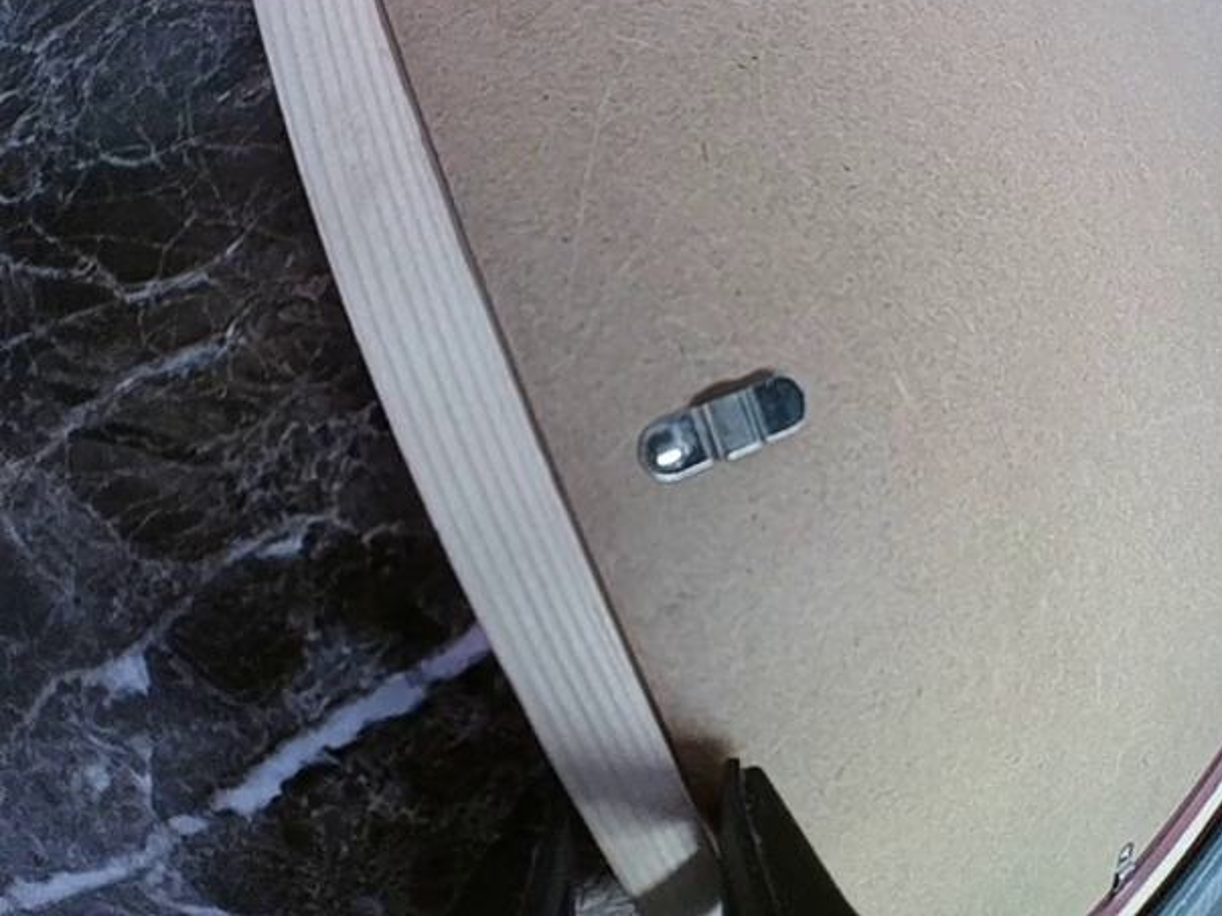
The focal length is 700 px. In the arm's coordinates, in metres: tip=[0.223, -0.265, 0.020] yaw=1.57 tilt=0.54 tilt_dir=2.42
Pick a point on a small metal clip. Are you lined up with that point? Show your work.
Small metal clip: pixel (726, 428)
Spot straight below the gripper: (647, 800)
Gap right in the image: about 0.014 m
Gap up in the image: about 0.055 m
Image right, in the arm's axes = (cos(yaw), sin(yaw)) = (cos(1.57), sin(1.57)) = (0.001, 1.000)
Image up, in the arm's axes = (-sin(yaw), cos(yaw)) = (-1.000, 0.001)
Move = gap right * image right + gap up * image up = 0.014 * (0.001, 1.000) + 0.055 * (-1.000, 0.001) = (-0.055, 0.014) m
New position = tip + move = (0.223, -0.265) + (-0.055, 0.014) = (0.168, -0.251) m
Length of the move = sqrt((-0.055)^2 + 0.014^2) = 0.057 m
Lined up (within 0.02 m)? 0.057 >= 0.02, so no
